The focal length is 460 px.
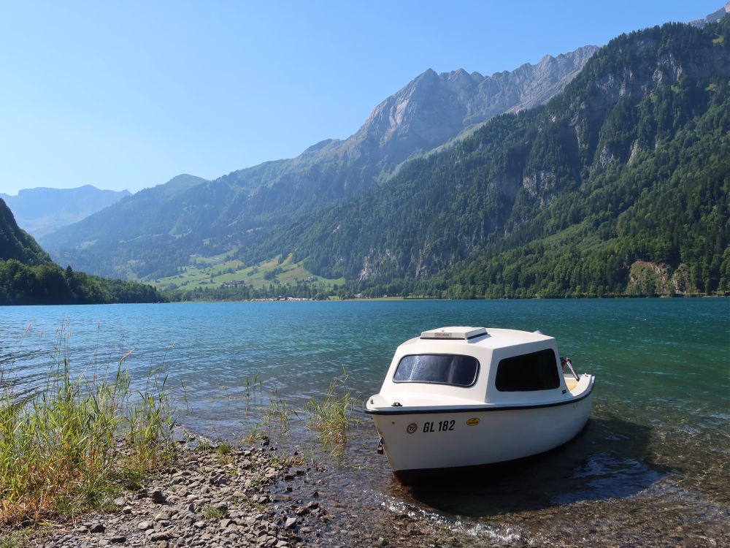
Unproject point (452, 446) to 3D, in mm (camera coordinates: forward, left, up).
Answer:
(11367, -2154, -4209)

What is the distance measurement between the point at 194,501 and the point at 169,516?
2.54 ft

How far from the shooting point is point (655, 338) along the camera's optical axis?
48.1m

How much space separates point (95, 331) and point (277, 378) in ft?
154

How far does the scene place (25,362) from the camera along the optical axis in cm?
3222

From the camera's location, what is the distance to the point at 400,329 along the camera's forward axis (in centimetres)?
6625

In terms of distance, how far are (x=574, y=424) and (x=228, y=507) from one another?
11258mm

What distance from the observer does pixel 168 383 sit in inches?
1069

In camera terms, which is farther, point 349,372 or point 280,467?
point 349,372

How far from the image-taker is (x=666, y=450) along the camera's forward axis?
14734 millimetres

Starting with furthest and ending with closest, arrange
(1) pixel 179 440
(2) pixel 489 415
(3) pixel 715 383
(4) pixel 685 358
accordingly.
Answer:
(4) pixel 685 358 > (3) pixel 715 383 > (1) pixel 179 440 > (2) pixel 489 415

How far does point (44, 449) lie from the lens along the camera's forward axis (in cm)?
1005

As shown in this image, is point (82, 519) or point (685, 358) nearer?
point (82, 519)

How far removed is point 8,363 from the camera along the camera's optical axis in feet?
103

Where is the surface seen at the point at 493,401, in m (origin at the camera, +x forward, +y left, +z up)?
(11.70, -3.25, -3.21)

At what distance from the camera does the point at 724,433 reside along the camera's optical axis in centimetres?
1619

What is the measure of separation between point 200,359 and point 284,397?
1761 cm

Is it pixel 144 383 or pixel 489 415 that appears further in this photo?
pixel 144 383

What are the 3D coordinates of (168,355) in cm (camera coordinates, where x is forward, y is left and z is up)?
(4009, 1699, -703)

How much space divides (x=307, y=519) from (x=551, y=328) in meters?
58.9

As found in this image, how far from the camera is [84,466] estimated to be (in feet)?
34.3

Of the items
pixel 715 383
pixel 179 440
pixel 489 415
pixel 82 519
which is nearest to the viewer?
pixel 82 519

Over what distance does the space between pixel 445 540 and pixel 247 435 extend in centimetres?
933
